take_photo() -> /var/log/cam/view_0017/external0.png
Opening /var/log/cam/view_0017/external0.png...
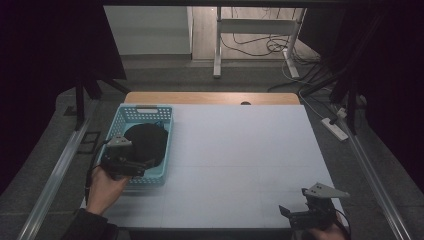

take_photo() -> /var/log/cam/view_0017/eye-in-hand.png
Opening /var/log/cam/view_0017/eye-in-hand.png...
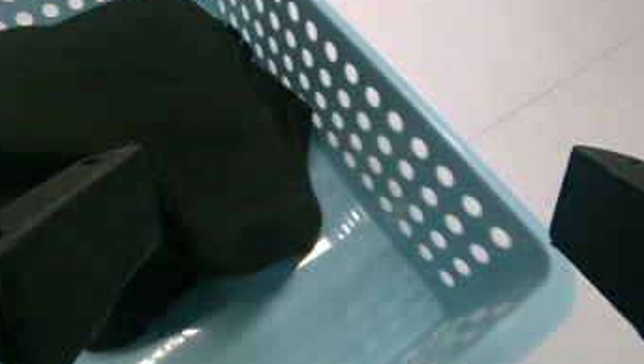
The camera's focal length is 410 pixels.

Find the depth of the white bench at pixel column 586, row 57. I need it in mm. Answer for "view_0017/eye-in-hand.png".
295 millimeters

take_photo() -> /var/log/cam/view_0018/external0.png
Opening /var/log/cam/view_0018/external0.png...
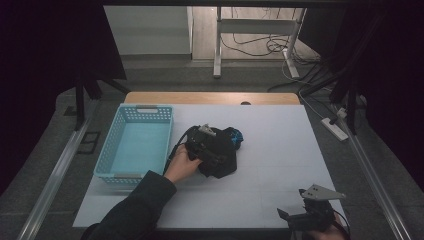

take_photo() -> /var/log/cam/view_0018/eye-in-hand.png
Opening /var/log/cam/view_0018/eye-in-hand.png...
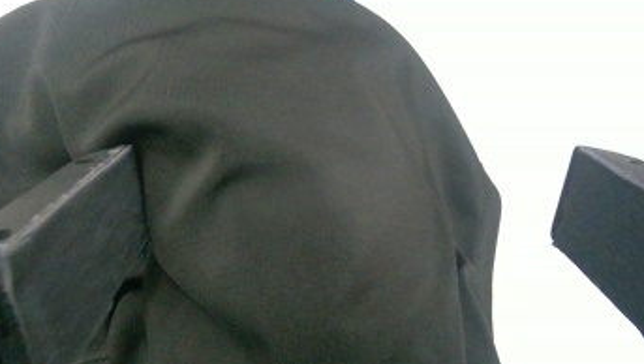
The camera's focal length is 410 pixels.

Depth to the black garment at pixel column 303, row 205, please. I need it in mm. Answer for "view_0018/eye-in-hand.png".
76 millimeters

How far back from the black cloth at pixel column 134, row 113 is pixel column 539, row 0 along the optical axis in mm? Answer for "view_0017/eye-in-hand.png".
186 millimeters

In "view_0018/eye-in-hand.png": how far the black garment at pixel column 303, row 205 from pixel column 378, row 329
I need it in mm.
26 millimeters

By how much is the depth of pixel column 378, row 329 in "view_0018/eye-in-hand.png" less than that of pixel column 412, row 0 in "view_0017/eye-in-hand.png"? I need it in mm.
238 millimeters

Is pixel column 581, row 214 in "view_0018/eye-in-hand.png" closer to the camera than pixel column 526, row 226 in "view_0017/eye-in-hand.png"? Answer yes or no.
yes

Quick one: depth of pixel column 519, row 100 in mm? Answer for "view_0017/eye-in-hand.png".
269 millimeters

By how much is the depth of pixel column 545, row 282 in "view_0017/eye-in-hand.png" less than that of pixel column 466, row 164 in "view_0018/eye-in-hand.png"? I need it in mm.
26 millimeters

